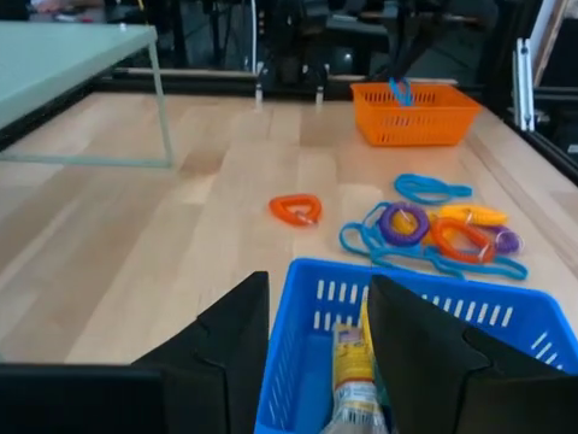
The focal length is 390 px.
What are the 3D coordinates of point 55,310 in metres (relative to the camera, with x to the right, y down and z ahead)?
(-0.179, 0.071, 0.291)

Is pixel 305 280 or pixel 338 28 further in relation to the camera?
pixel 338 28

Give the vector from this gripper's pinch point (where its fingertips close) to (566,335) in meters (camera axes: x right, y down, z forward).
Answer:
(0.145, 0.044, 0.105)

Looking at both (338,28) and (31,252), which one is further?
(338,28)

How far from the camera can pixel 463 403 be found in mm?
61

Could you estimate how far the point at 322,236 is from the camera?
360mm

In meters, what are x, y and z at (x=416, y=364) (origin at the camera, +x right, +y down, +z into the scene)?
(0.025, 0.029, 0.076)

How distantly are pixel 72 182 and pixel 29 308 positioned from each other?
0.661ft

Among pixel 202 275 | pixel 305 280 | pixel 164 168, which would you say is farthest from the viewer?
pixel 164 168

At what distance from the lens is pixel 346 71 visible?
700 mm

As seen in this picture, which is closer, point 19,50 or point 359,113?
point 19,50

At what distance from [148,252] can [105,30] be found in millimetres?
222

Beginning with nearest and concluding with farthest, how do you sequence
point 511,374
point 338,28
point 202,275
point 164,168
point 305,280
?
point 511,374
point 305,280
point 202,275
point 164,168
point 338,28

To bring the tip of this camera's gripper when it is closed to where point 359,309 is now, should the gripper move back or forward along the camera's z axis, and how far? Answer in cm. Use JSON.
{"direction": "forward", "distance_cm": 14.3}

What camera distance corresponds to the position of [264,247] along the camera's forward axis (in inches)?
13.70

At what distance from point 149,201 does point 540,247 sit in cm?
37.9

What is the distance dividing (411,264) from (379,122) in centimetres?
25.1

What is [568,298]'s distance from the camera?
0.293m

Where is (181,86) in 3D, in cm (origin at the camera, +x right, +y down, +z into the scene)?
(-20.7, -25.0, 74.3)

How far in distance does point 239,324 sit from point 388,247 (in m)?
0.286

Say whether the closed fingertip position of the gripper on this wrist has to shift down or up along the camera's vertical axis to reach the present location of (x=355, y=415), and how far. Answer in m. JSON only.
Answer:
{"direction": "down", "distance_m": 0.080}

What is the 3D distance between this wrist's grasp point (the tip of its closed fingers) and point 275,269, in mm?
218

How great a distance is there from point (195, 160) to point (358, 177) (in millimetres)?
205

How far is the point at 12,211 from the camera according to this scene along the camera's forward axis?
402 millimetres

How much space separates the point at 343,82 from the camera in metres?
0.693

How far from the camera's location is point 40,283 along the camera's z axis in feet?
1.031

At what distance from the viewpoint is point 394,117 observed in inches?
20.27
